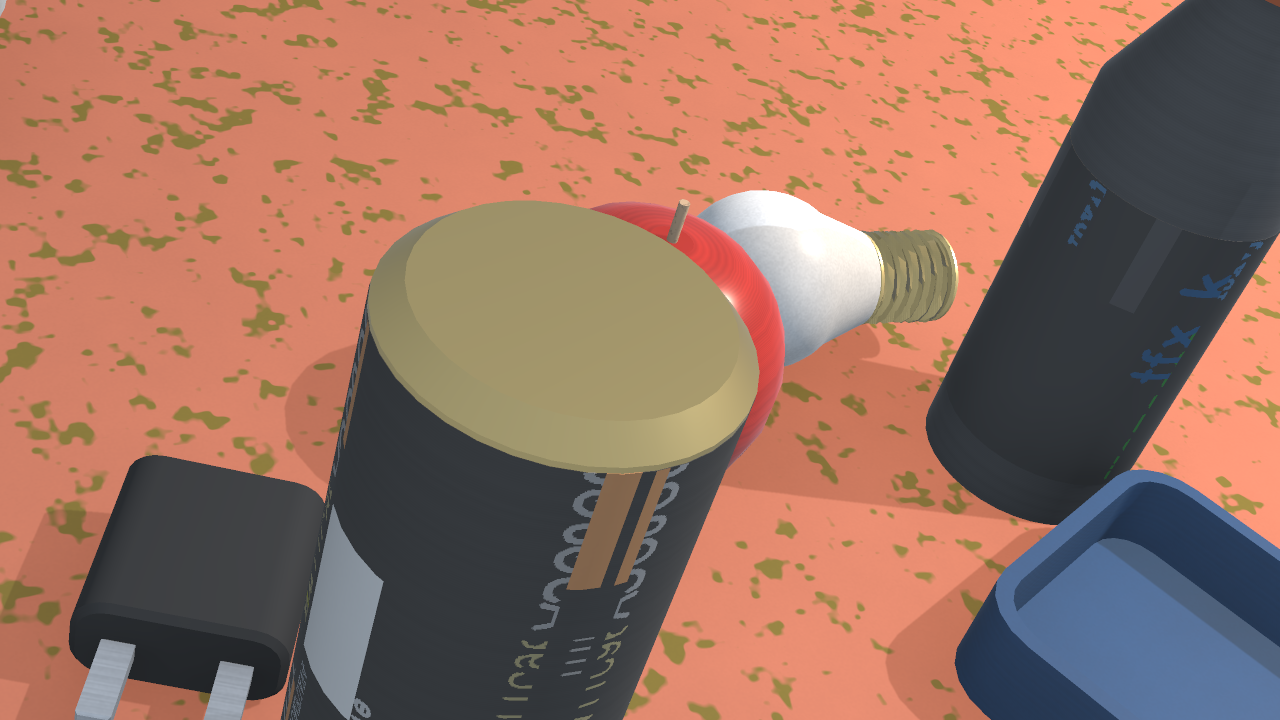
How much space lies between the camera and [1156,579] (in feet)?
1.343

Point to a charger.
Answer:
(196, 586)

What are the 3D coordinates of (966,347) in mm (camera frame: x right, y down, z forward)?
(84, -3, 419)

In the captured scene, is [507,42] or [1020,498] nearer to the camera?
[1020,498]

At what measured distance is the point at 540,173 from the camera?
0.482m

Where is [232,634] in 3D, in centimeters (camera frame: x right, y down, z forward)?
(-7.5, 5.1, 30.1)

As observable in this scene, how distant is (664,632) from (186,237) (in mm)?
163

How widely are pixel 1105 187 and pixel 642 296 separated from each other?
0.185 m

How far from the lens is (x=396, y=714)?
22.8 centimetres

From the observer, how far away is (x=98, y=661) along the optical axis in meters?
0.297

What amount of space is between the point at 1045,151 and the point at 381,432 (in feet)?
1.384

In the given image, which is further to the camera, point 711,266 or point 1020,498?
point 1020,498

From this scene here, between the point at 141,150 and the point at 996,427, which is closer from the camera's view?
the point at 996,427

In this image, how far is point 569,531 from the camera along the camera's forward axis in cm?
20.2

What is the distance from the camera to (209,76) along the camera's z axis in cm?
47.5

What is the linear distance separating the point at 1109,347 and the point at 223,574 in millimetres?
209

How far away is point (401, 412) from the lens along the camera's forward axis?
0.201 metres

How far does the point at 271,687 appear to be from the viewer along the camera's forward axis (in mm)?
310
